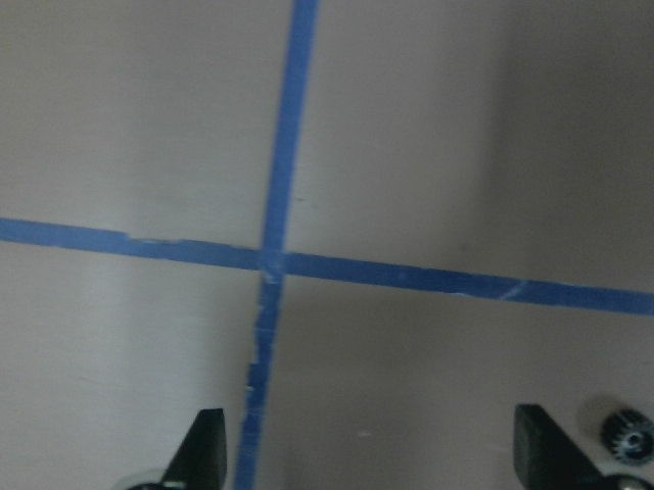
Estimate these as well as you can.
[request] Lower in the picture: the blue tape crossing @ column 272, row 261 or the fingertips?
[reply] the fingertips
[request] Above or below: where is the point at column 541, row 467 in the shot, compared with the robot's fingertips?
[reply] below
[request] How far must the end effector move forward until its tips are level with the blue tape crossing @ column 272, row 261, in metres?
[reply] about 0.055 meters
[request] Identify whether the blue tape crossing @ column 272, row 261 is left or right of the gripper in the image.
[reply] left
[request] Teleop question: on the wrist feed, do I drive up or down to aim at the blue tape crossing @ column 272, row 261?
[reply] up
